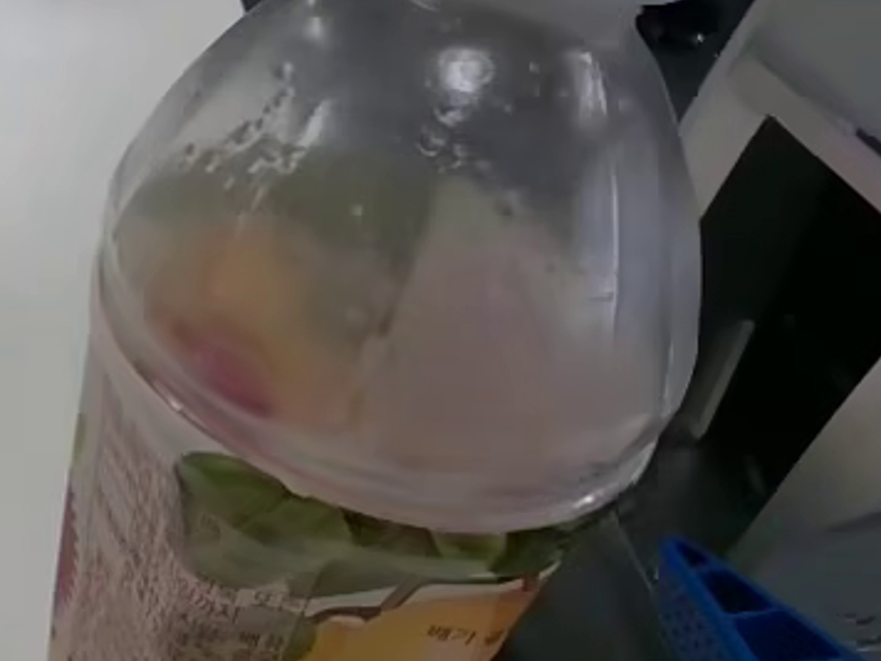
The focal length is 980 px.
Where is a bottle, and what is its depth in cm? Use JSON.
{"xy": [382, 303], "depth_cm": 8.5}
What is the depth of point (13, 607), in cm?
23.1
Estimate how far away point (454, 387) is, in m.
0.086
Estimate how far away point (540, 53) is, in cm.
8.4
